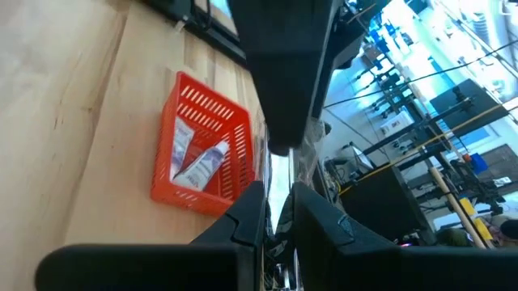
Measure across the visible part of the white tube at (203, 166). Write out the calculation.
True size ≈ 2.7 cm
Edge pixels: (196, 158), (211, 175)
Size in the image = √((211 − 196)² + (175 − 158)²) = 23 px
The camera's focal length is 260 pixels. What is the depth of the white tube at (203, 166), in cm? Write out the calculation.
Depth = focal length × true size ÷ size in the image = 260 × 2.7 ÷ 23 = 30.5 cm
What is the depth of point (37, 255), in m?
0.18
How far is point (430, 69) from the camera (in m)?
3.87
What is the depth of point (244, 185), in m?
0.31
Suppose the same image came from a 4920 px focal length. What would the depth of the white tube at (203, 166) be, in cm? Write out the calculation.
Depth = focal length × true size ÷ size in the image = 4920 × 2.7 ÷ 23 = 577.6 cm
